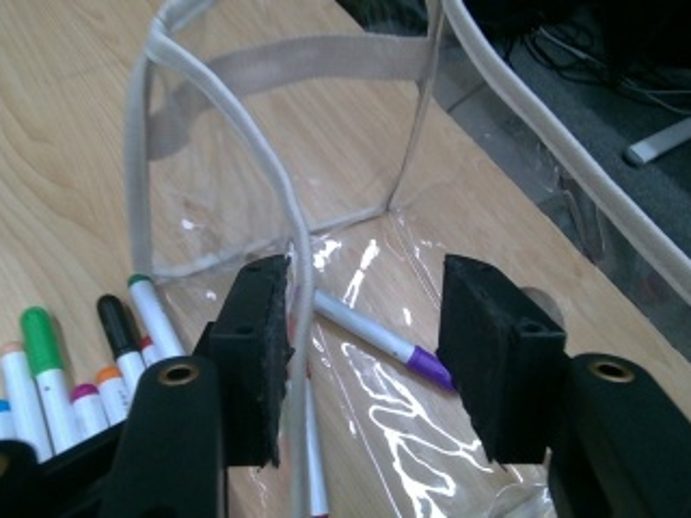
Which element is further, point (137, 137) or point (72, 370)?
point (72, 370)

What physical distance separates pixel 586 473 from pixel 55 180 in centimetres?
39.7

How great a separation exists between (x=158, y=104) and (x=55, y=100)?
0.936ft

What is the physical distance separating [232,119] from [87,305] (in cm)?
22.2

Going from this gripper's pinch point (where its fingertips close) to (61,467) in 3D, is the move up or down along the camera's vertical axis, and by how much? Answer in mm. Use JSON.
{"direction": "down", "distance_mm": 20}

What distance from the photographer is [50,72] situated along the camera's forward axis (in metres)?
0.406

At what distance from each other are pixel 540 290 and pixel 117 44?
0.446 metres

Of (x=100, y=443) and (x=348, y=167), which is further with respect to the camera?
(x=348, y=167)

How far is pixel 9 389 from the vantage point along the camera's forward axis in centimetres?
26.6

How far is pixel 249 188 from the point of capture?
1.264 ft

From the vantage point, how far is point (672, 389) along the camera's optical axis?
37.0 cm

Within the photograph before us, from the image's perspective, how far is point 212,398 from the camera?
6.1cm

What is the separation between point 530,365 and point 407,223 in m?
0.331

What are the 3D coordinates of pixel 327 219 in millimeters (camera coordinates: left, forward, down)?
(16, 386, -33)

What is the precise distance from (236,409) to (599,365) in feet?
0.180

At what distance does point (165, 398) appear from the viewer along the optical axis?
0.061 metres

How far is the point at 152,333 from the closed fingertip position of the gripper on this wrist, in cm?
22.0

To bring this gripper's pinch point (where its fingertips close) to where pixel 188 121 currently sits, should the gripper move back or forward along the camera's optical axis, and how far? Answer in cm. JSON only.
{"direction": "forward", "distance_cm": 9.2}

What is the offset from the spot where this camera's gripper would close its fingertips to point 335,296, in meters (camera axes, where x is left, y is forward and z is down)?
(0.012, 0.240, 0.022)

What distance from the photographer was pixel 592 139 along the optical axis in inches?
61.12

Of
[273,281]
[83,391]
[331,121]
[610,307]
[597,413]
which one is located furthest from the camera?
[331,121]

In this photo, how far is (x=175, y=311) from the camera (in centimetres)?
32.0

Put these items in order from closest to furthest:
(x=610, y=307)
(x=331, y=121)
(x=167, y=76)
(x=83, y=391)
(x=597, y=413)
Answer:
(x=597, y=413), (x=167, y=76), (x=83, y=391), (x=610, y=307), (x=331, y=121)

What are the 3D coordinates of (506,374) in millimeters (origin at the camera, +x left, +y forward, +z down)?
(-25, 75, 18)

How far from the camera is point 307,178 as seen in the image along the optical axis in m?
0.404

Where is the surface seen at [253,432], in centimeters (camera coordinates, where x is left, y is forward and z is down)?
(1.5, 7.4, 2.8)

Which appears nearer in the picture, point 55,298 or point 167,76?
point 167,76
